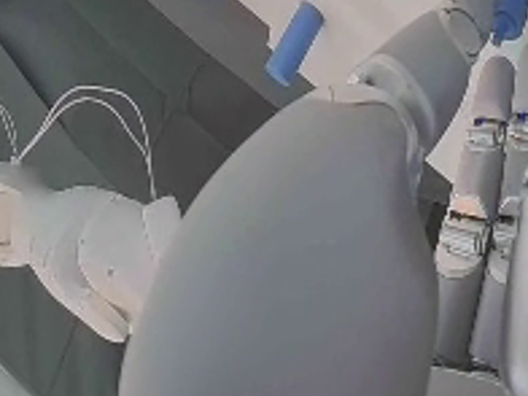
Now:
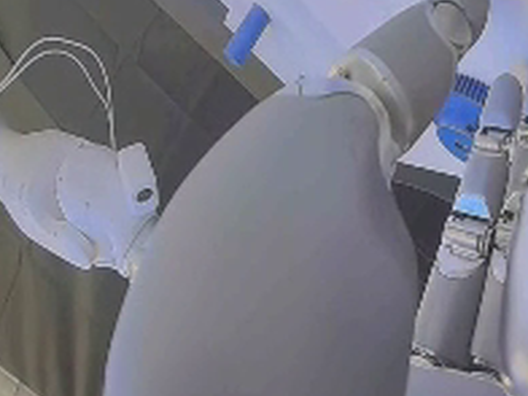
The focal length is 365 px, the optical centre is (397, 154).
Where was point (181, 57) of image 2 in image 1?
[230, 102]
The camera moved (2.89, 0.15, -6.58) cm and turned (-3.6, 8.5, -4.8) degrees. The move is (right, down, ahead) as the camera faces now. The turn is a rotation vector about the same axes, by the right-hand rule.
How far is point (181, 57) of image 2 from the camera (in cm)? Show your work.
In image 1: (230, 102)
Lens distortion: too large to triangulate
Depth ≈ 126.3 cm
